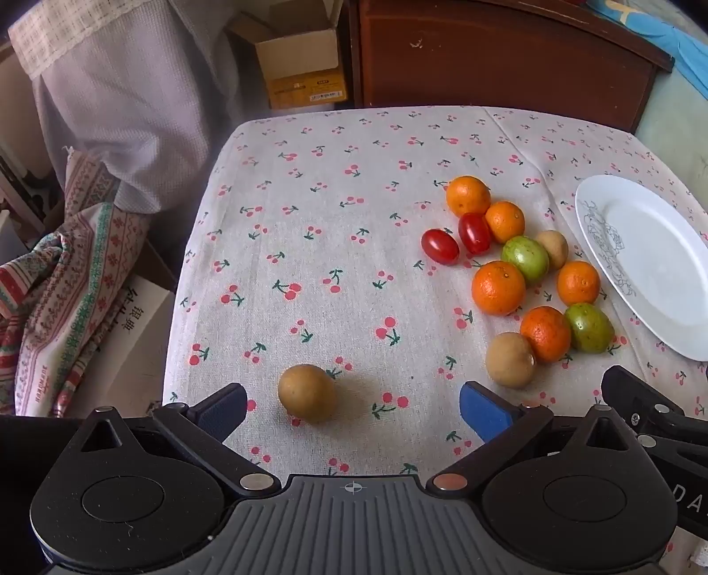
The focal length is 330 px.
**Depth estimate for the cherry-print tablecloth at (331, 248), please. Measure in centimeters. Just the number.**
21.8

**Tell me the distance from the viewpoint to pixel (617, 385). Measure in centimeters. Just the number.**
10.8

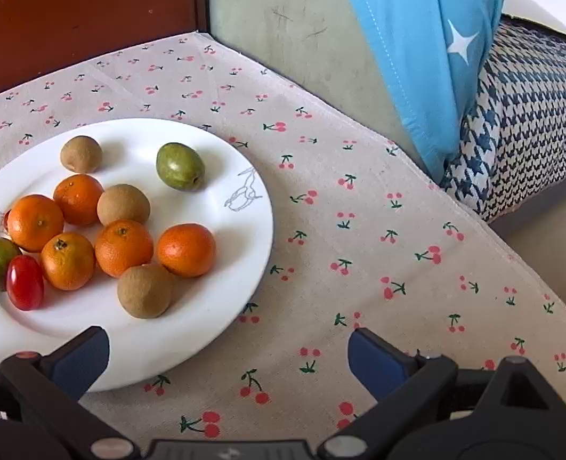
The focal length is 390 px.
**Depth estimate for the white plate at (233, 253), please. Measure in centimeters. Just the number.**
20.7

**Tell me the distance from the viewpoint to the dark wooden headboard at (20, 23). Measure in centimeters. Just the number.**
30.0

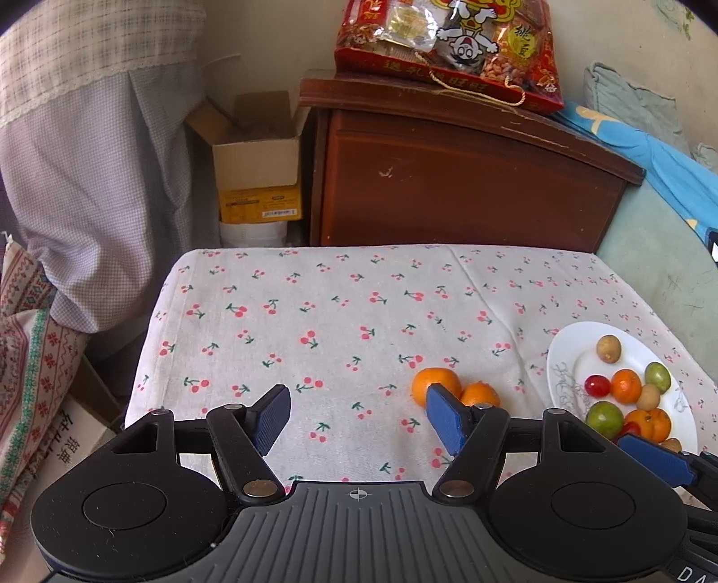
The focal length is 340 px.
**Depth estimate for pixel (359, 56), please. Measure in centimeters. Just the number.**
40.7

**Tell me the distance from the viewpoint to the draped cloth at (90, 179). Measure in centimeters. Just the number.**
28.7

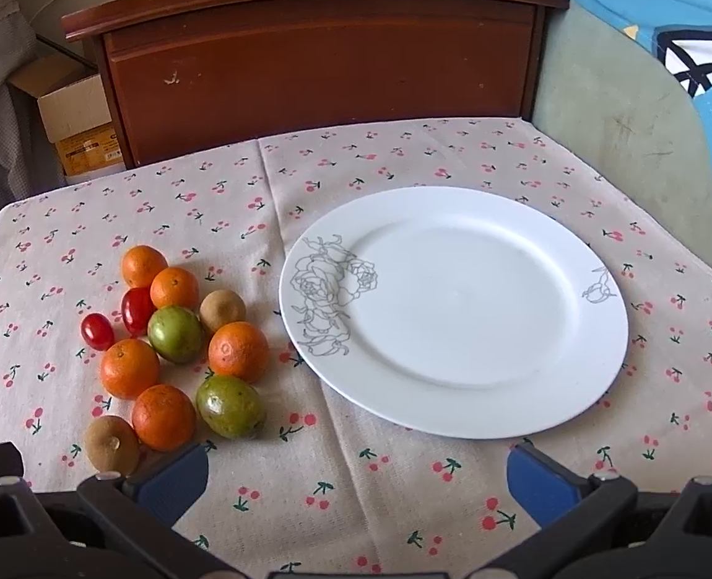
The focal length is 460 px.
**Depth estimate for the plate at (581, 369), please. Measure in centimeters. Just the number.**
21.8

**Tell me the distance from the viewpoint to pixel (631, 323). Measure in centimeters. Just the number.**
25.3

